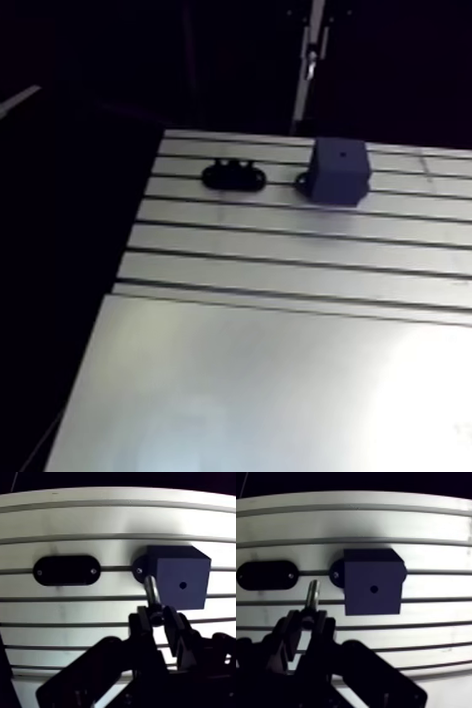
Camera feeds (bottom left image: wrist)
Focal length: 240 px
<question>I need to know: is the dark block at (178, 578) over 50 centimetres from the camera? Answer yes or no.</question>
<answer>No.</answer>
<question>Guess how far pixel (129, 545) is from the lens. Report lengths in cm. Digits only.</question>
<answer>36</answer>
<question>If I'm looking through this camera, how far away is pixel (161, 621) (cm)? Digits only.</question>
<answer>17</answer>
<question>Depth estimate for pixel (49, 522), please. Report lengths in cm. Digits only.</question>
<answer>33</answer>
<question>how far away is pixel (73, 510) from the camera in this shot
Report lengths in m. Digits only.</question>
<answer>0.33</answer>
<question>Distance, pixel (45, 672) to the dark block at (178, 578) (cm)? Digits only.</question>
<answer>32</answer>
